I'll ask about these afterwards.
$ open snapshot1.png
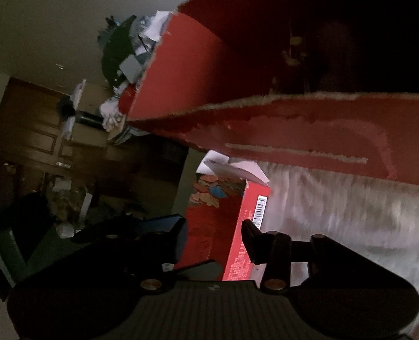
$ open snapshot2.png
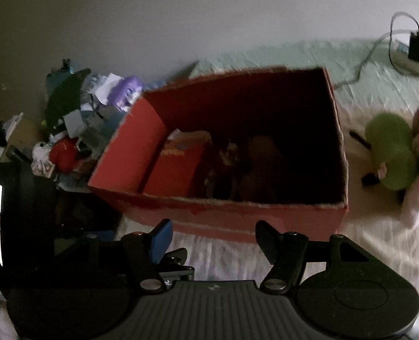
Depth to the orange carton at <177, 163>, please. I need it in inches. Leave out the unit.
12.7
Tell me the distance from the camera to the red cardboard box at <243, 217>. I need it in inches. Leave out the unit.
6.9
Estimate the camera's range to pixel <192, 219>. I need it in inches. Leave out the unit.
8.6
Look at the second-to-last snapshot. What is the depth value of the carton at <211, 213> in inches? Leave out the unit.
8.6
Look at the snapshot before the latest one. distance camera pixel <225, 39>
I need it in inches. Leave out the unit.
10.6
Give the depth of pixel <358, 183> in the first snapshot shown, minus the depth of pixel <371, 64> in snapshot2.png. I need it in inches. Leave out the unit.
-7.9
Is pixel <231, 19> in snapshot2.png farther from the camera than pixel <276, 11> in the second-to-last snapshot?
yep
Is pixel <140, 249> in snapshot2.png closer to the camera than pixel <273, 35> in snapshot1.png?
yep
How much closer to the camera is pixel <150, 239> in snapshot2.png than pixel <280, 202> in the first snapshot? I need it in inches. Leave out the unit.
4.5
